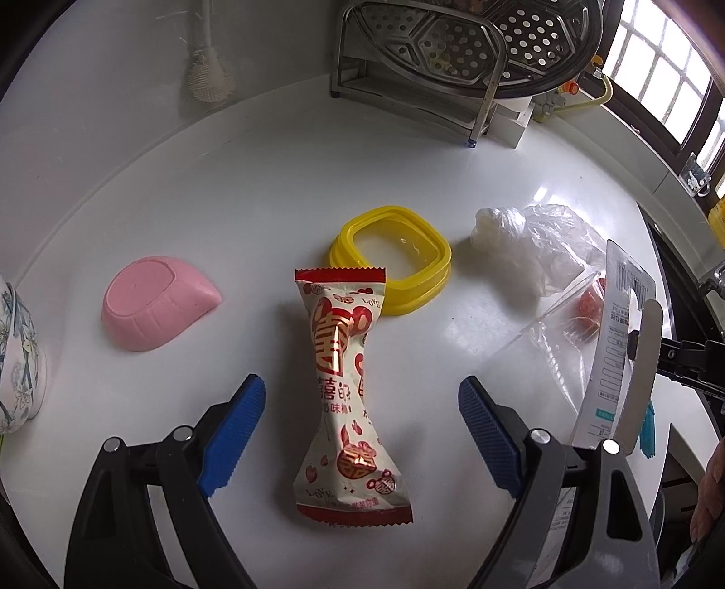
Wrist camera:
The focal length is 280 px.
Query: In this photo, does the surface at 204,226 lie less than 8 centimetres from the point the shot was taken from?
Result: Nope.
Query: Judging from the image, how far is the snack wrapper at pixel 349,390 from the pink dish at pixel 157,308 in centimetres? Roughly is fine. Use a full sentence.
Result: The estimated distance from the pink dish at pixel 157,308 to the snack wrapper at pixel 349,390 is 11 centimetres.
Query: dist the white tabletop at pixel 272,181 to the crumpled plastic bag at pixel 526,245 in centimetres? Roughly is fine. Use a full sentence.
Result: The distance from the white tabletop at pixel 272,181 to the crumpled plastic bag at pixel 526,245 is 20 centimetres.
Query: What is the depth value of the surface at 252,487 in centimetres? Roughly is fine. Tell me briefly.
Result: The surface at 252,487 is at a depth of 10 centimetres.
